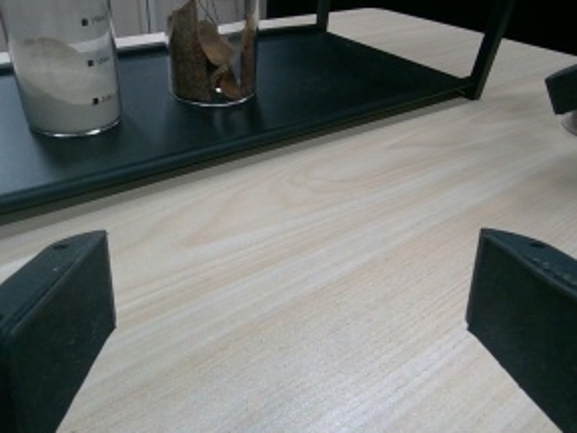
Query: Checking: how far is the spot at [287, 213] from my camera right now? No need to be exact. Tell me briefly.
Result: The depth is 22 centimeters.
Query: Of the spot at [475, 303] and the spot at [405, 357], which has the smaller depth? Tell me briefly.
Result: It looks like the spot at [475, 303] is nearer.
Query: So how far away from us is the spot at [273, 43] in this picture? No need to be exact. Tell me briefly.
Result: 44 centimeters from the camera.
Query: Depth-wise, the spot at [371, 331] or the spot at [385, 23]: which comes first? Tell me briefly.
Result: The spot at [371, 331] is closer to the camera.
